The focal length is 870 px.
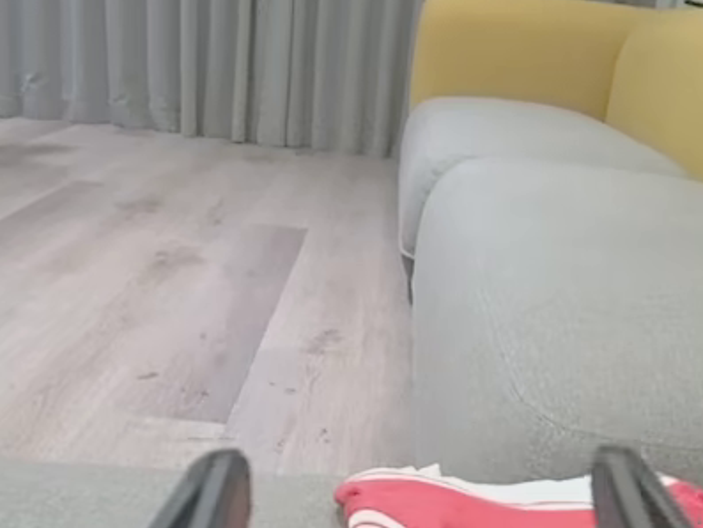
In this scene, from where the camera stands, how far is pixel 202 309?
1692mm

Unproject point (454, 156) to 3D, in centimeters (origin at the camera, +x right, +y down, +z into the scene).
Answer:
(20.0, -20.3, 171.7)

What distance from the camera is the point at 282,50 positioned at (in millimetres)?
3612

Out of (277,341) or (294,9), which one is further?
(294,9)

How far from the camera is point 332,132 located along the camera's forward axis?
12.032 ft

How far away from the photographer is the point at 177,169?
299.0cm

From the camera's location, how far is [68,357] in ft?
4.647

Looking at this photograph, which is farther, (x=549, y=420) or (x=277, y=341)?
(x=277, y=341)

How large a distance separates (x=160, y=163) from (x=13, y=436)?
202.2cm

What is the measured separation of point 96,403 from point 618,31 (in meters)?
2.032

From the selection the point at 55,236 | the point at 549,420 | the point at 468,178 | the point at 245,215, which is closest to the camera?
the point at 549,420

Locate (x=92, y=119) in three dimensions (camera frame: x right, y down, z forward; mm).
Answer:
(-1036, -567, 3705)

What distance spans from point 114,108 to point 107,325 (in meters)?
2.292

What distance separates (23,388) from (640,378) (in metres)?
0.976

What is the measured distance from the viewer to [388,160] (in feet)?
11.596

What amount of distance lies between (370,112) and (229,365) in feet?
7.711

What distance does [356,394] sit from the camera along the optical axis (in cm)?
137.2

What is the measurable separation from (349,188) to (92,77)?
1.313 metres

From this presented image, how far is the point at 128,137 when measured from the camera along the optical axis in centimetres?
350.6

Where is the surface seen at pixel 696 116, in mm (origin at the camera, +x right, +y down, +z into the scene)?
(745, -318, 1889)

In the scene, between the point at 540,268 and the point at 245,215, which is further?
the point at 245,215

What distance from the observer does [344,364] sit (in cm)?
148.7

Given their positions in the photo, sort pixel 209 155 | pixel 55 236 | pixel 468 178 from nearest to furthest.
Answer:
1. pixel 468 178
2. pixel 55 236
3. pixel 209 155
